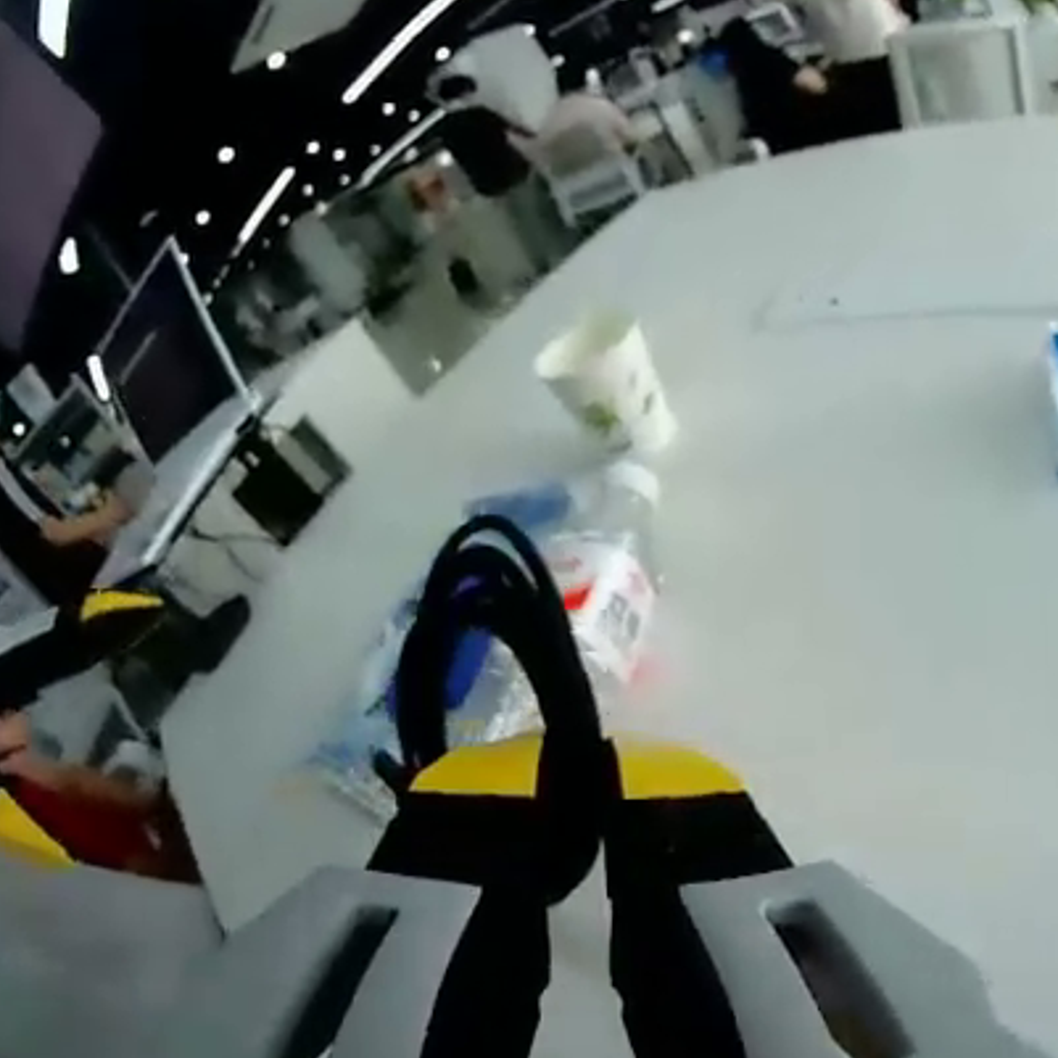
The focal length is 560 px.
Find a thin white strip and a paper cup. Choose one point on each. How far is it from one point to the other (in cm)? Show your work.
Thin white strip: pixel (415, 27), depth ~ 347.6 cm
Paper cup: pixel (597, 365), depth ~ 30.9 cm
Difference across the image ~ 423.4 cm
Depth difference = 347.6 - 30.9 = 316.7 cm
Straight-line distance = sqrt(difference across the image**2 + depth difference**2) = sqrt(423.4**2 + 316.7**2) = 528.7 cm
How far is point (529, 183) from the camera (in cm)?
320.3
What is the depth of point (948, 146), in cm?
50.6
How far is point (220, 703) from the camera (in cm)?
41.2
